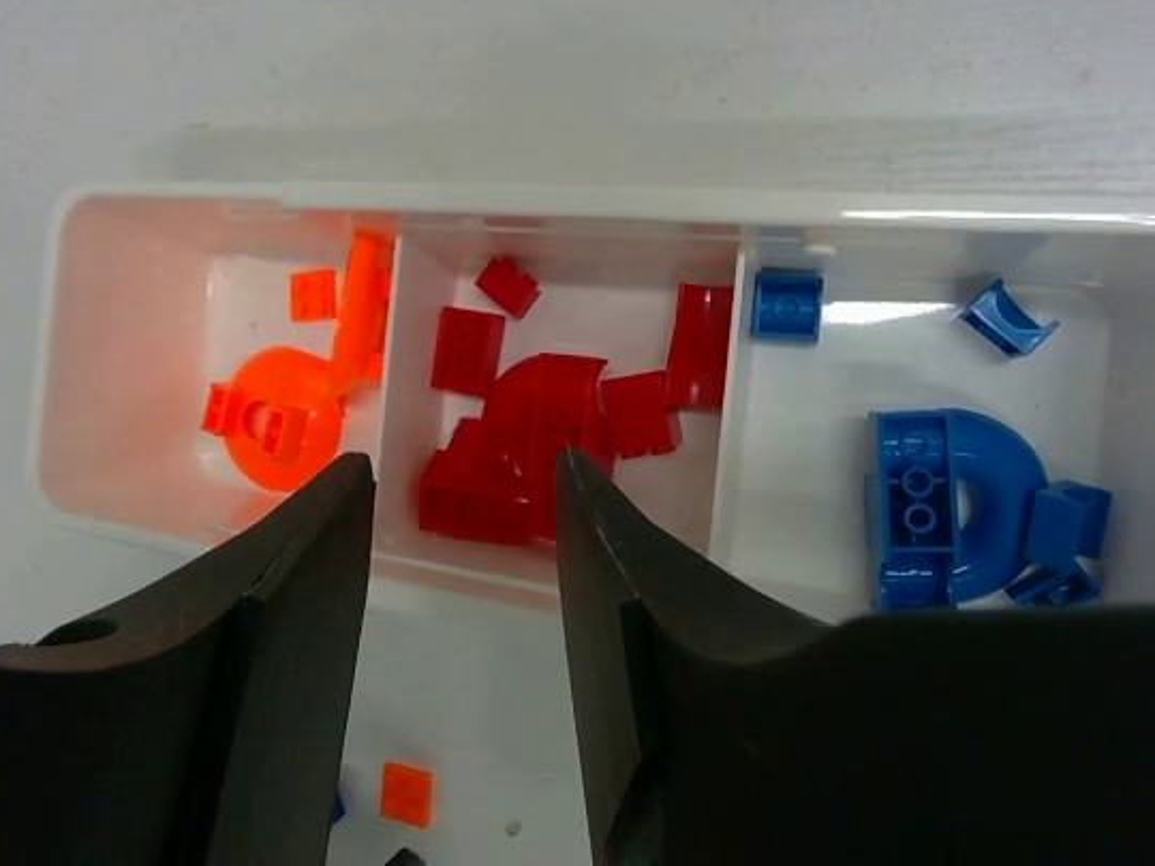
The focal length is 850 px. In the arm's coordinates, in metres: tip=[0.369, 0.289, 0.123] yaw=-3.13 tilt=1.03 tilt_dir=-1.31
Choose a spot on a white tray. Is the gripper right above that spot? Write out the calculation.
White tray: pixel (531, 210)
Where the gripper would land: (609, 458)
Offset right in the picture ≈ 0.002 m
Offset up in the picture ≈ 0.055 m
Picture right, in the arm's axes = (cos(yaw), sin(yaw)) = (cos(-3.13), sin(-3.13)) = (-1.000, -0.012)
Picture up, in the arm's axes = (-sin(yaw), cos(yaw)) = (0.012, -1.000)
Move = offset right × picture right + offset up × picture up = 0.002 × (-1.000, -0.012) + 0.055 × (0.012, -1.000) = (-0.001, -0.055) m
Target = tip + move = (0.369, 0.289) + (-0.001, -0.055) = (0.368, 0.234) m
Length of the move = √((-0.001)² + (-0.055)²) = 0.055 m
Lined up (within 0.02 m)? 0.055 ≥ 0.02, so no
